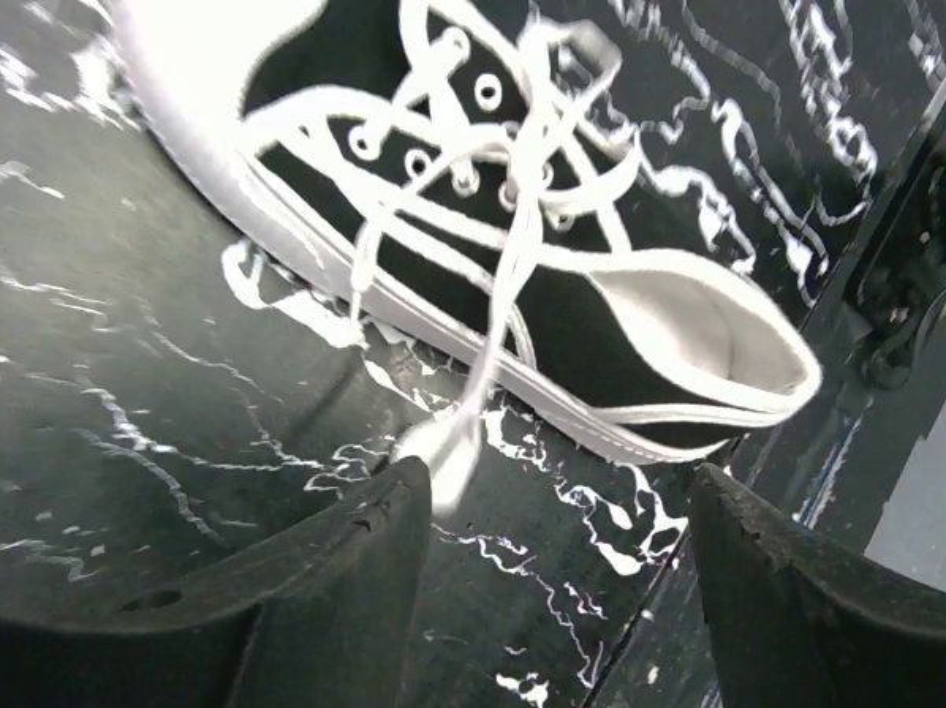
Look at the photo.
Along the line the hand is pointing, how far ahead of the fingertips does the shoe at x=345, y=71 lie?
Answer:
Close to 8.3 cm.
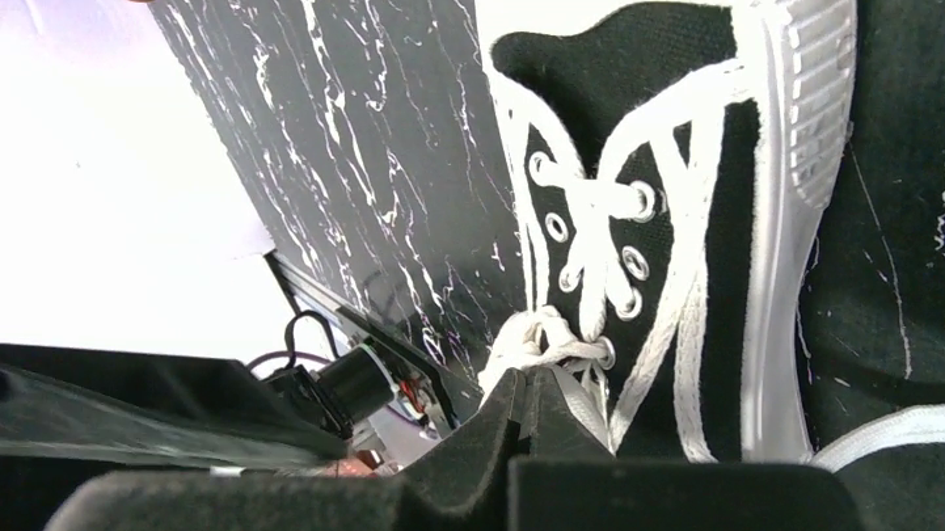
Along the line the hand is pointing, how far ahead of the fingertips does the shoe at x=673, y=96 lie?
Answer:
Close to 1.4 cm.
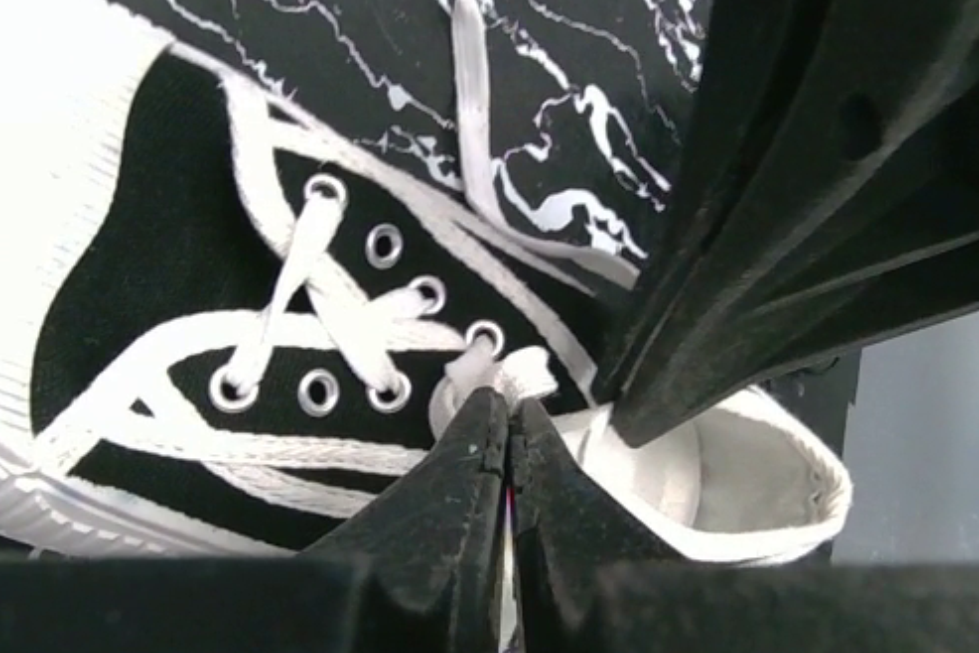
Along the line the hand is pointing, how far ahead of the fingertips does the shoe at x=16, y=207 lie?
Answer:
Close to 1.4 cm.
